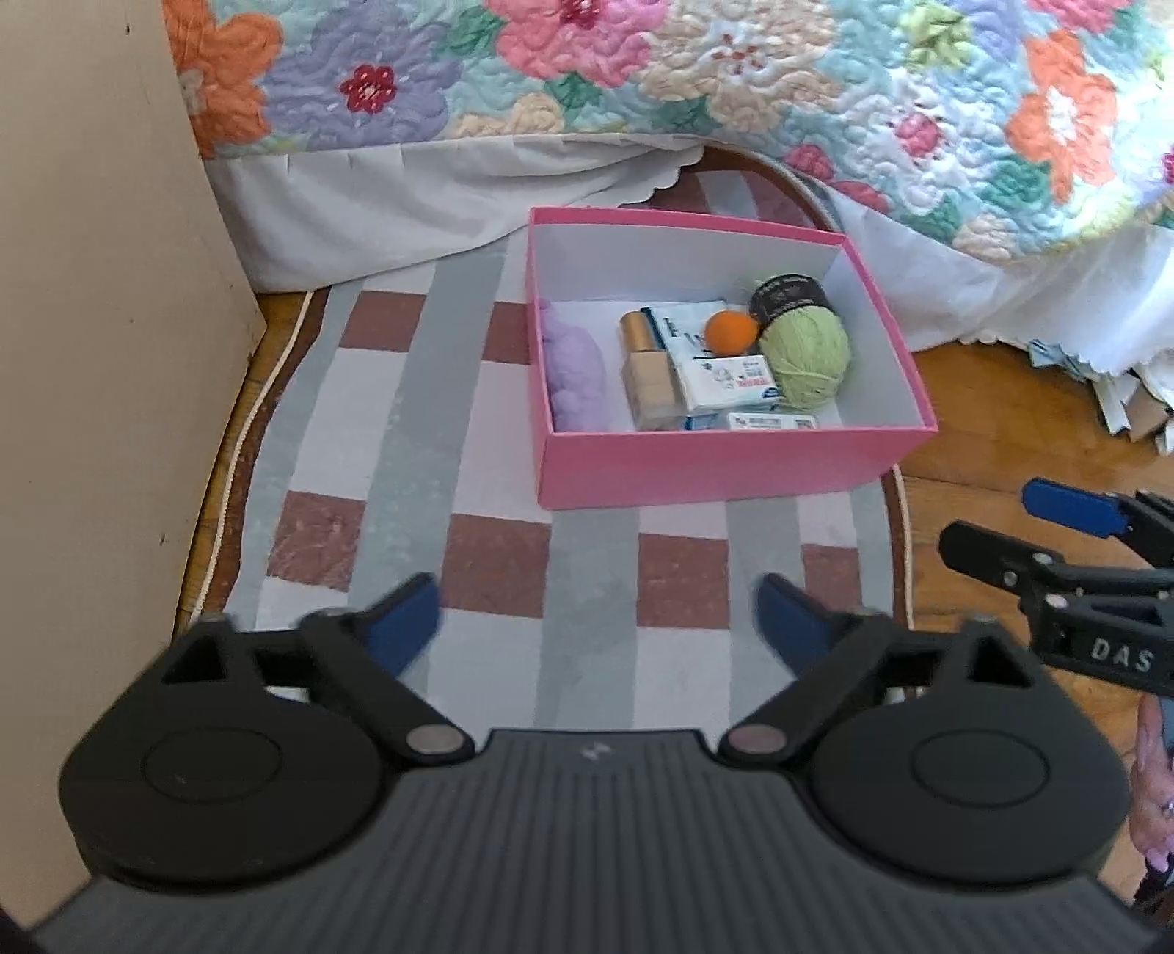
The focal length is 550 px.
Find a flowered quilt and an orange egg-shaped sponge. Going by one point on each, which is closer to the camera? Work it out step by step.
Flowered quilt: pixel (1009, 130), depth ≈ 27.5 cm
Orange egg-shaped sponge: pixel (731, 332), depth ≈ 43.3 cm
Compare the depths: 27.5 < 43.3
Answer: flowered quilt
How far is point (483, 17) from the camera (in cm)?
34.0
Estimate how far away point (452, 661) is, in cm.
32.8
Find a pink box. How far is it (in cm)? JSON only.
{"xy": [596, 263], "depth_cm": 44.0}
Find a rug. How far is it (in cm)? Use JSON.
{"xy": [389, 465], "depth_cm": 38.6}
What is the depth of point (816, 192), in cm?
43.2
